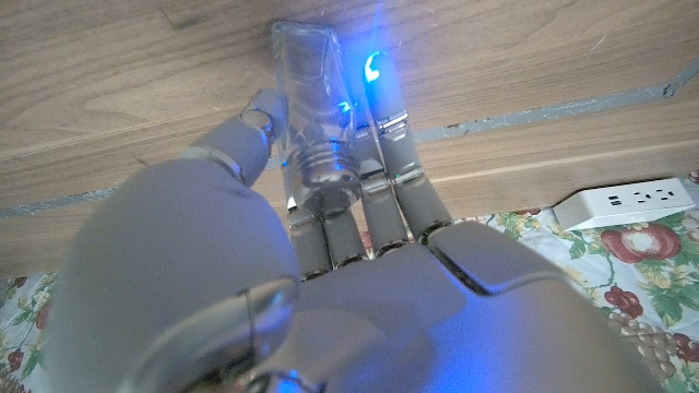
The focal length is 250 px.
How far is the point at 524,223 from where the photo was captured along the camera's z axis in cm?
44.9

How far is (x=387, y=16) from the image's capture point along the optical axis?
14.4 centimetres

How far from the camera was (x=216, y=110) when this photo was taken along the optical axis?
0.641ft

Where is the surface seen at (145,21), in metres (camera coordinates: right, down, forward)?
(-0.111, -0.093, 0.137)

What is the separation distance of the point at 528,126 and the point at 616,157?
178 mm

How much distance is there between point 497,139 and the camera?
0.843ft

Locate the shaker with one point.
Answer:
(311,120)

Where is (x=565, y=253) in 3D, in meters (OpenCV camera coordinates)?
(0.380, 0.082, 0.420)

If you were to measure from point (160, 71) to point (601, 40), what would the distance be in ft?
0.985

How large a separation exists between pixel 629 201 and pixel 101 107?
642 millimetres

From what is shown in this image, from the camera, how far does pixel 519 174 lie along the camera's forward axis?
0.329m

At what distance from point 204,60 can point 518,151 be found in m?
0.314

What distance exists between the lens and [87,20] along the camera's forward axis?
5.28 inches

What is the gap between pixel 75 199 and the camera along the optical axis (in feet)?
0.977

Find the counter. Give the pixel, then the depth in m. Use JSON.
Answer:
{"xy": [131, 76], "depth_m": 0.165}

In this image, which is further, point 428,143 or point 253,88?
point 428,143

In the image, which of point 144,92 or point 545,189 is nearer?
point 144,92

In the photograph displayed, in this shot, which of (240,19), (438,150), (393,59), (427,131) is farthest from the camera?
(438,150)

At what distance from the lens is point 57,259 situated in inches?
19.35

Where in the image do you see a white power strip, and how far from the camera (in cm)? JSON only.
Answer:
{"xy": [628, 202], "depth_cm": 36.8}
